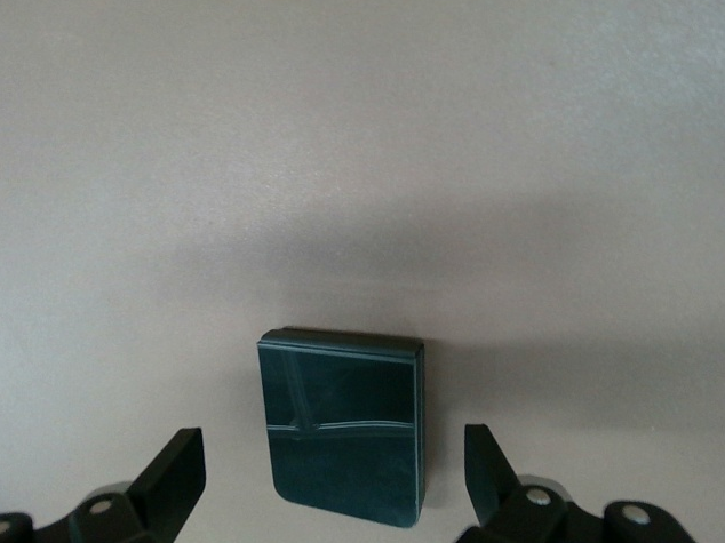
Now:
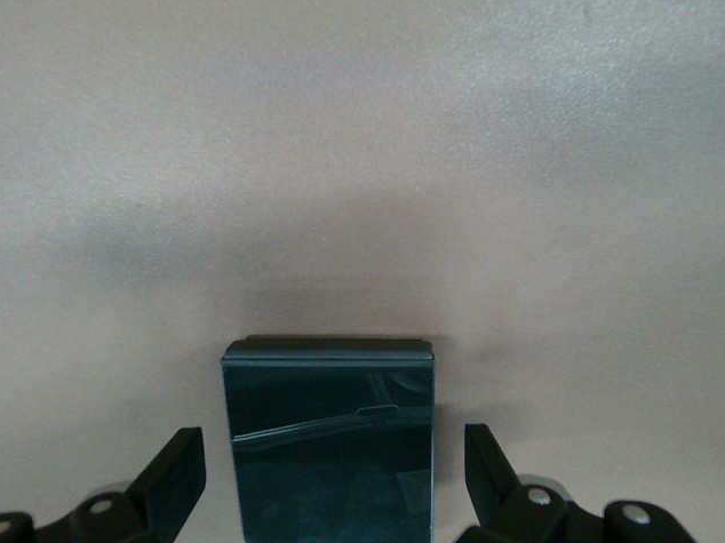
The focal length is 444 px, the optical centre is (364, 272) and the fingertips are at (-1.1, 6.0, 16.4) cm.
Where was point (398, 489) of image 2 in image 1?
[389, 466]
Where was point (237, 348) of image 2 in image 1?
[270, 335]
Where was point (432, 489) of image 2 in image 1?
[417, 471]
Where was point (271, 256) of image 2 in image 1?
[302, 264]
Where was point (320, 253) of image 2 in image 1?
[338, 263]
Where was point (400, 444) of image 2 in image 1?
[390, 427]
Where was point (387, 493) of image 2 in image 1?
[380, 467]
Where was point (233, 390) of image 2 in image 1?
[266, 369]
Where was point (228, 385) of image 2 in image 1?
[262, 364]
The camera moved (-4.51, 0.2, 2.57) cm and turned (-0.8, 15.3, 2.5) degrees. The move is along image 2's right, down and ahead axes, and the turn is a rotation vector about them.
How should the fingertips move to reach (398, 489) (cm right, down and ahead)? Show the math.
In image 1: (389, 466)
Lens distortion: small
Corrected for the turn = (389, 466) rotated by (0.8, -15.3, -2.5) degrees = (278, 463)
Parallax in x = 278 − 398 = -120 px
Pixels from centre = 278 − 364 = -86 px
Depth = (focal length × move right − pixels from centre × move ahead) / parallax = (444 × (-4.51) − (-86) × 2.57) / (-120) = (-2002.44 − (-221.02)) / (-120) = -1781.42 / (-120) = 14.8 cm
Right of the camera = (x − centre x) × depth / focal length = (398 − 364) × 14.8 / 444 = 1.1 cm
Down from the camera = (y − centre y) × depth / focal length = (489 − 272) × 14.8 / 444 = 7.2 cm
From the fingertips = (right, down, depth) − fingertips = (1.1, 7.2, 14.8) − (-1.1, 6.0, 16.4) = (2.2, 1.2, -1.6) cm
Is that point where the fingertips would close? maybe
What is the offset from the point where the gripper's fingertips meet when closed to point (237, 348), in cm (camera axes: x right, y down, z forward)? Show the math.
In image 1: (270, 335)
Lens distortion: small
Corrected for the turn = (270, 335) rotated by (0.8, -15.3, -2.5) degrees = (139, 342)
Parallax in x = 139 − 237 = -98 px
Pixels from centre = 139 − 364 = -225 px
Depth = (focal length × move right − pixels from centre × move ahead) / parallax = (444 × (-4.51) − (-225) × 2.57) / (-98) = (-2002.44 − (-578.25)) / (-98) = -1424.19 / (-98) = 14.5 cm
Right of the camera = (x − centre x) × depth / focal length = (237 − 364) × 14.5 / 444 = -4.1 cm
Down from the camera = (y − centre y) × depth / focal length = (348 − 272) × 14.5 / 444 = 2.5 cm
From the fingertips = (right, down, depth) − fingertips = (-4.1, 2.5, 14.5) − (-1.1, 6.0, 16.4) = (-3.0, -3.5, -1.9) cm
Is that point where the fingertips would close? no
